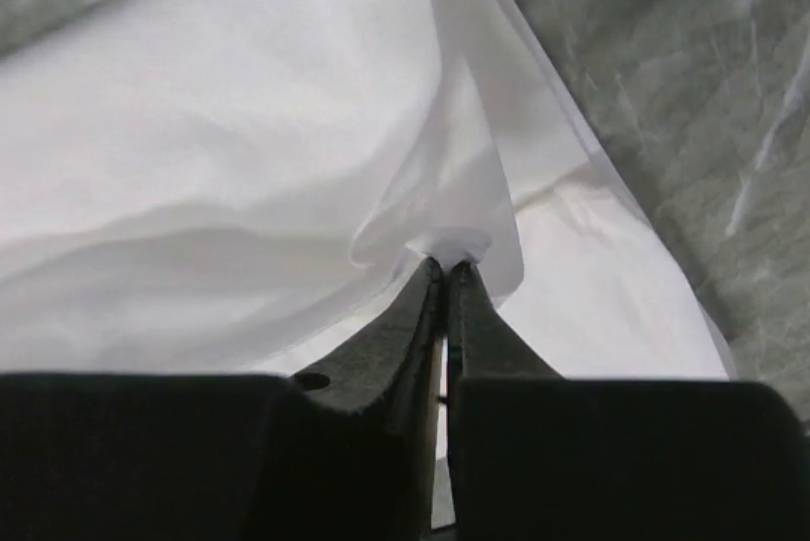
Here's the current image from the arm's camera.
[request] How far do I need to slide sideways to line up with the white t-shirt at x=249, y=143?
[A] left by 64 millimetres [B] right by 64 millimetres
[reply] A
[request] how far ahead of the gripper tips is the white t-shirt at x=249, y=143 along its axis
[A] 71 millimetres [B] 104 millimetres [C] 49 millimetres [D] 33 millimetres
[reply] C
